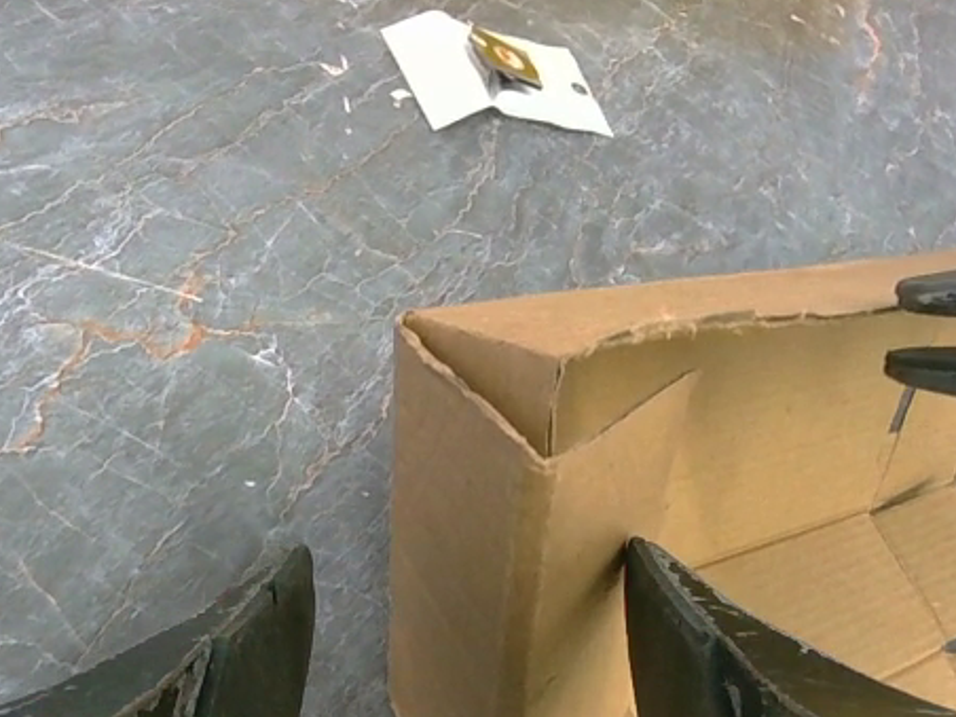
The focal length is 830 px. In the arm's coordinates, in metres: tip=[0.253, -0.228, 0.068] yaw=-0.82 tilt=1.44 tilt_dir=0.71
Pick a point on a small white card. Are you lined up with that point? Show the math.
Small white card: pixel (451, 87)
Going straight down, the gripper lands at: (467, 569)
Offset right in the picture: about 0.006 m
Offset up in the picture: about 0.210 m
Picture right, in the arm's axes = (cos(yaw), sin(yaw)) = (cos(-0.82), sin(-0.82)) = (0.682, -0.731)
Picture up, in the arm's axes = (-sin(yaw), cos(yaw)) = (0.731, 0.682)
Move = offset right * picture right + offset up * picture up = 0.006 * (0.682, -0.731) + 0.210 * (0.731, 0.682) = (0.158, 0.139) m
New position = tip + move = (0.253, -0.228) + (0.158, 0.139) = (0.411, -0.089) m
Distance to move = sqrt(0.158^2 + 0.139^2) = 0.210 m
Lined up (within 0.02 m)? 0.210 >= 0.02, so no
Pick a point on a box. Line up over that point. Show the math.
Box: pixel (601, 417)
Going straight down, the gripper lands at: (467, 569)
Offset right in the picture: about 0.008 m
Offset up in the picture: about 0.007 m
Picture right, in the arm's axes = (cos(yaw), sin(yaw)) = (cos(-0.82), sin(-0.82)) = (0.682, -0.731)
Picture up, in the arm's axes = (-sin(yaw), cos(yaw)) = (0.731, 0.682)
Move = offset right * picture right + offset up * picture up = 0.008 * (0.682, -0.731) + 0.007 * (0.731, 0.682) = (0.011, -0.001) m
New position = tip + move = (0.253, -0.228) + (0.011, -0.001) = (0.264, -0.229) m
Distance to move = sqrt(0.011^2 + (-0.001)^2) = 0.011 m
Lined up already (within 0.02 m)? 0.011 < 0.02, so yes
